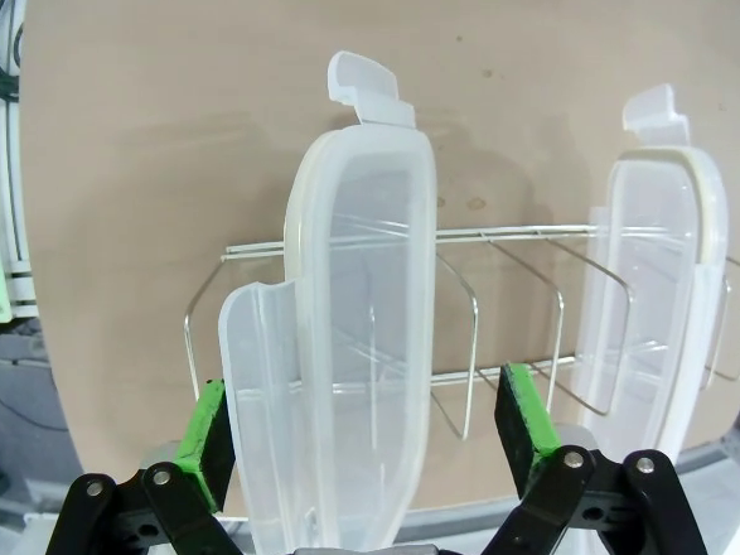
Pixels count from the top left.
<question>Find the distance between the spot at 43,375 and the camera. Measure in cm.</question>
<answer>118.7</answer>
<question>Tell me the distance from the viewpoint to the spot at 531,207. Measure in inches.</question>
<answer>10.6</answer>
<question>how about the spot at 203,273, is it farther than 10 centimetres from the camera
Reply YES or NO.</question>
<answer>YES</answer>
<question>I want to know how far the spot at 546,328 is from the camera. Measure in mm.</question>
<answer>291</answer>
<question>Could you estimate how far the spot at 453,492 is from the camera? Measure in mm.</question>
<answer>317</answer>
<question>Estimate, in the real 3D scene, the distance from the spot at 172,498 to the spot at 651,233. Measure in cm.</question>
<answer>30.7</answer>
